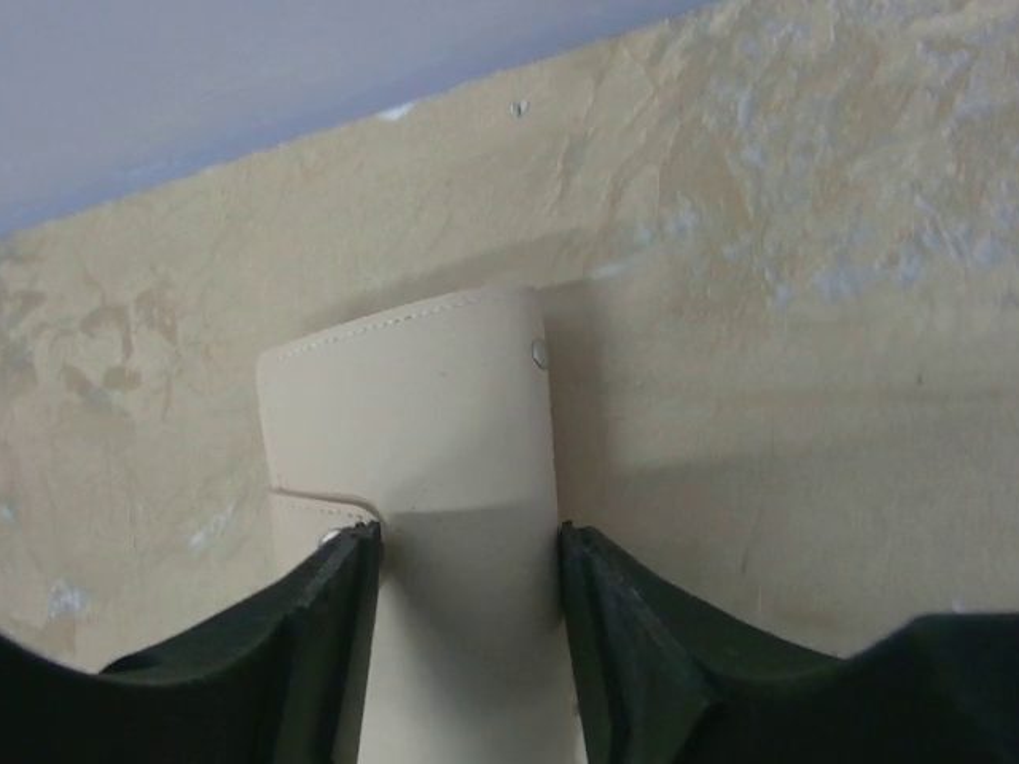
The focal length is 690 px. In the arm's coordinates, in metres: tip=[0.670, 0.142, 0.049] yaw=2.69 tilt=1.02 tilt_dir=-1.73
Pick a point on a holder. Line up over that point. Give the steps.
Holder: at (413, 416)
Going straight down, the gripper lands at: (472, 514)
Error right in the picture: about -0.010 m
Error up in the picture: about 0.021 m
Picture right, in the arm's axes = (cos(yaw), sin(yaw)) = (cos(2.69), sin(2.69)) = (-0.900, 0.436)
Picture up, in the arm's axes = (-sin(yaw), cos(yaw)) = (-0.436, -0.900)
Move = error right * picture right + error up * picture up = -0.010 * (-0.900, 0.436) + 0.021 * (-0.436, -0.900) = (0.000, -0.023) m
Target = tip + move = (0.670, 0.142) + (0.000, -0.023) = (0.670, 0.119) m
Distance to move = sqrt(0.000^2 + (-0.023)^2) = 0.023 m
Lined up before moving (within 0.02 m)? 0.023 >= 0.02, so no
